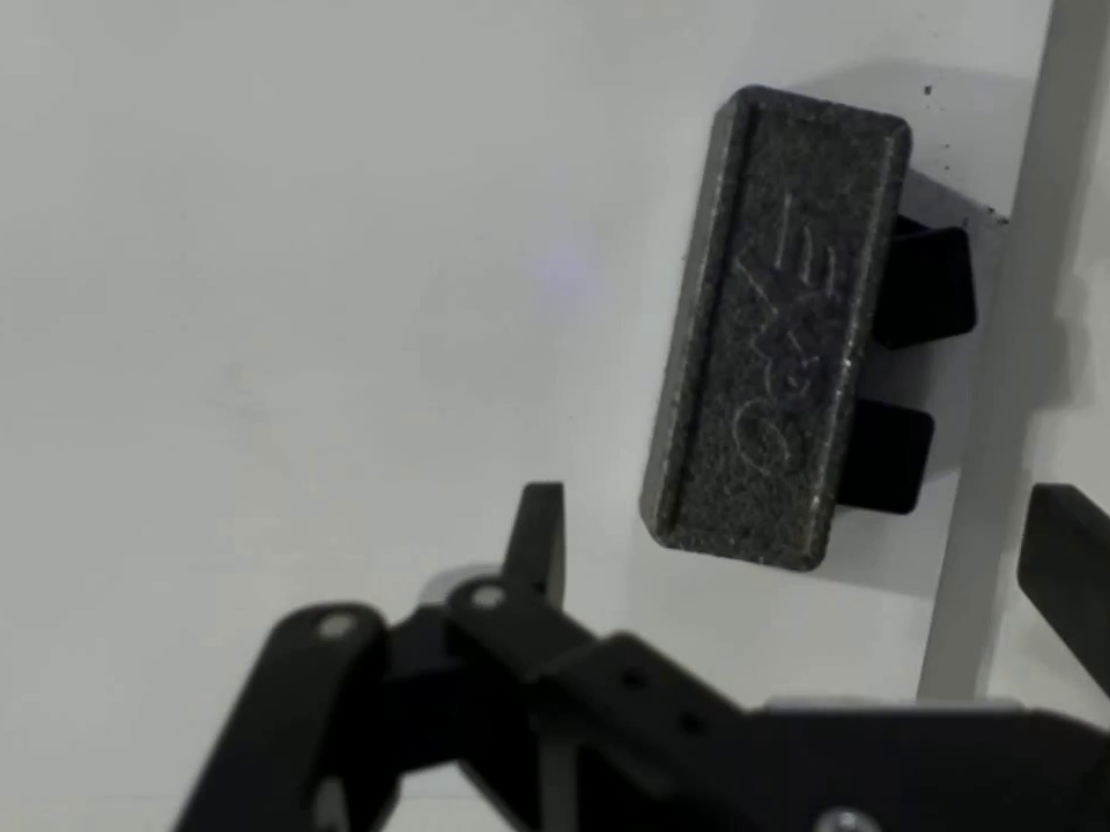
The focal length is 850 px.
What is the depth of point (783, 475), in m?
0.23
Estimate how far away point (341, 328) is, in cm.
23.0
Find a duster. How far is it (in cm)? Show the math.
Position in the image: (774, 336)
Opposite edges: (777, 567), (865, 109)
Size in pixels = √((865 − 777)² + (567 − 109)²) = 466 px
Actual size ≈ 12.5 cm
Distance = focal length × actual size / size in pixels = 850 × 12.5 / 466 = 22.8 cm
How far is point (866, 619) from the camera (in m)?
0.29
